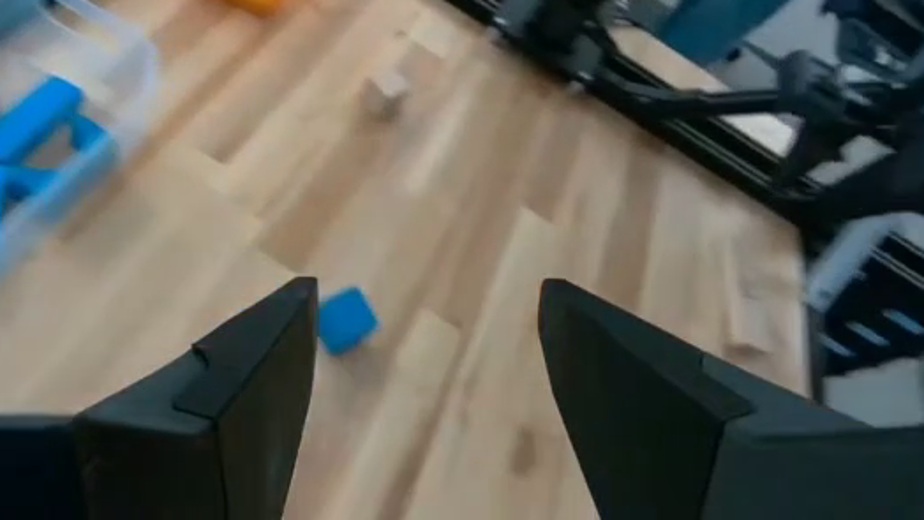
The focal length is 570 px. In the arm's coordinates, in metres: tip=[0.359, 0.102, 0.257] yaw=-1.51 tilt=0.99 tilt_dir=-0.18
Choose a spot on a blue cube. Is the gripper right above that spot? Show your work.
Blue cube: at (350, 323)
Going straight down, the gripper lands at: (244, 495)
Offset right in the image ~ 0.050 m
Offset up in the image ~ 0.099 m
Image right, in the arm's axes = (cos(yaw), sin(yaw)) = (cos(-1.51), sin(-1.51)) = (0.061, -0.998)
Image up, in the arm's axes = (-sin(yaw), cos(yaw)) = (0.998, 0.061)
Move = offset right * image right + offset up * image up = 0.050 * (0.061, -0.998) + 0.099 * (0.998, 0.061) = (0.102, -0.044) m
New position = tip + move = (0.359, 0.102) + (0.102, -0.044) = (0.461, 0.058) m
Distance to move = sqrt(0.102**2 + (-0.044)**2) = 0.111 m
Lined up (within 0.02 m)? 0.111 >= 0.02, so no
